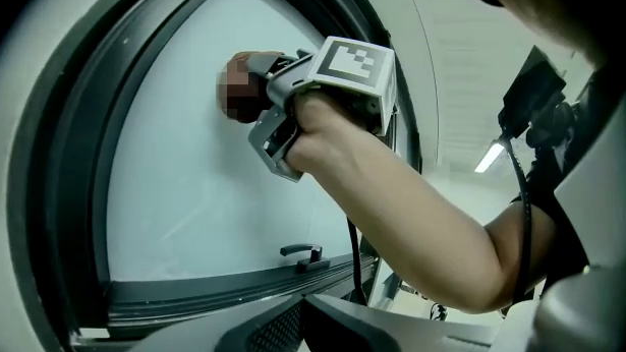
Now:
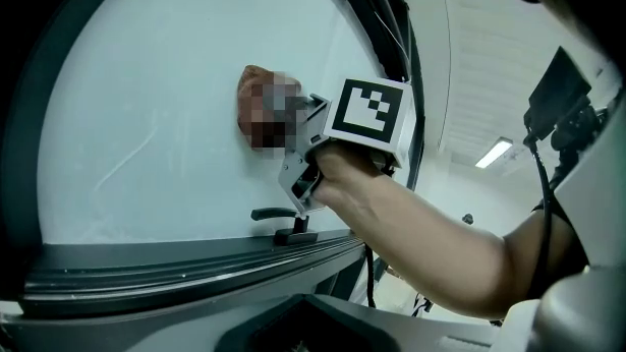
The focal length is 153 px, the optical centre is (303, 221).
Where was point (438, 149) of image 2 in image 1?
[436, 160]
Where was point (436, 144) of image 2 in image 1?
[433, 157]
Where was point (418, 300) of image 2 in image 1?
[433, 313]
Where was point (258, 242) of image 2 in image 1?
[283, 272]
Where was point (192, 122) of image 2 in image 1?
[233, 187]
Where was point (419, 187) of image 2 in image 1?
hidden
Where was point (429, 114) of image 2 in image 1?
[422, 132]
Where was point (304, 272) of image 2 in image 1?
[321, 293]
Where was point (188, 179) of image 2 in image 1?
[232, 229]
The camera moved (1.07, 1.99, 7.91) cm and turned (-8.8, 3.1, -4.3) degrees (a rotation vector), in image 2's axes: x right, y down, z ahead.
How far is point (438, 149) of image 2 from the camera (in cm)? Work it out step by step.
Same point in image 1: (436, 160)
Lens distortion: too large to triangulate
Depth ≈ 245.0 cm
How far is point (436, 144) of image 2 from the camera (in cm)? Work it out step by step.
Same point in image 1: (433, 157)
Lens distortion: too large to triangulate
Depth ≈ 234.8 cm
